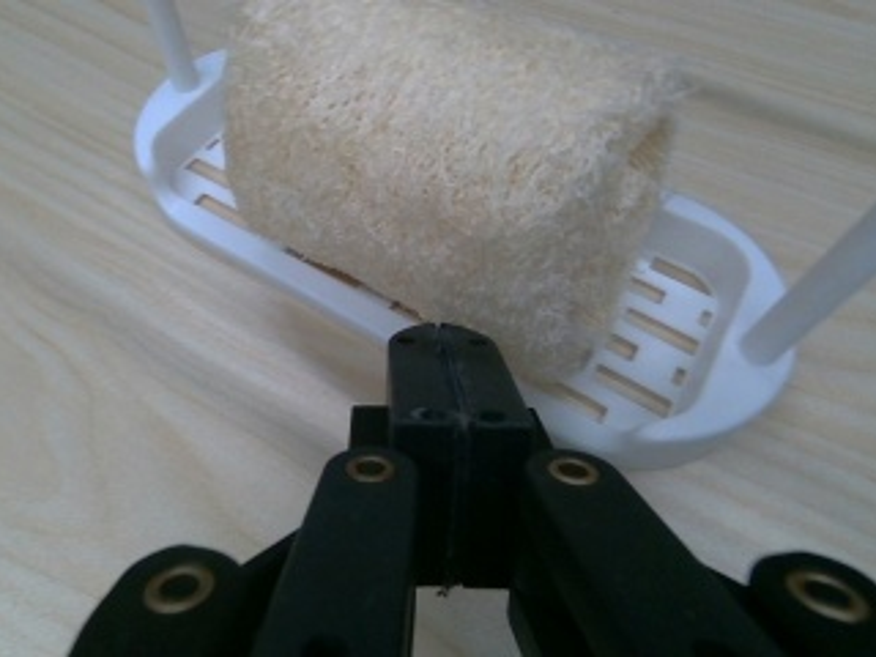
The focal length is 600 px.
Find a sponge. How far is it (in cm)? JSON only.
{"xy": [447, 130], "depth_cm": 9.2}
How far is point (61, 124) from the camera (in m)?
0.179
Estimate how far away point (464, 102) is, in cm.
9.2
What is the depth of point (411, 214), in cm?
9.8
